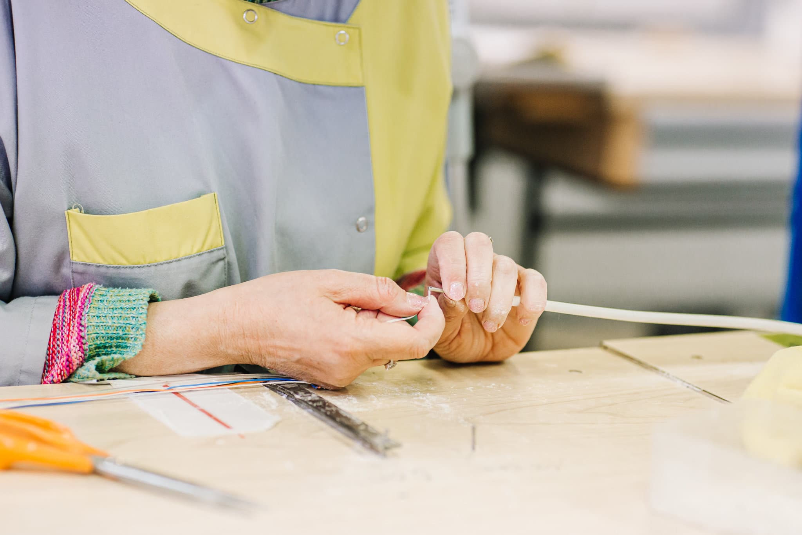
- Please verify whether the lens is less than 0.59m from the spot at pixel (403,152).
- Nope
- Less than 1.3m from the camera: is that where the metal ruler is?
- Yep
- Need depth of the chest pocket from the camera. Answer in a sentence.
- The estimated depth of the chest pocket from the camera is 0.687m.
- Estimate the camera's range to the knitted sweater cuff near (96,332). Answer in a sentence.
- Relative to the camera, the knitted sweater cuff near (96,332) sits at a depth of 0.625m.
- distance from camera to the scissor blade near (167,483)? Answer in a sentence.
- The camera's distance to the scissor blade near (167,483) comes out to 0.500m.
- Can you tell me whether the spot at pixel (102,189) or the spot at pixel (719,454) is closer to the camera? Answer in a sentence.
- Of the spot at pixel (102,189) and the spot at pixel (719,454), the lower depth value goes to the spot at pixel (719,454).
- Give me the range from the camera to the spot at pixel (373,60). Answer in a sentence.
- In camera coordinates, the spot at pixel (373,60) has a depth of 0.775m.
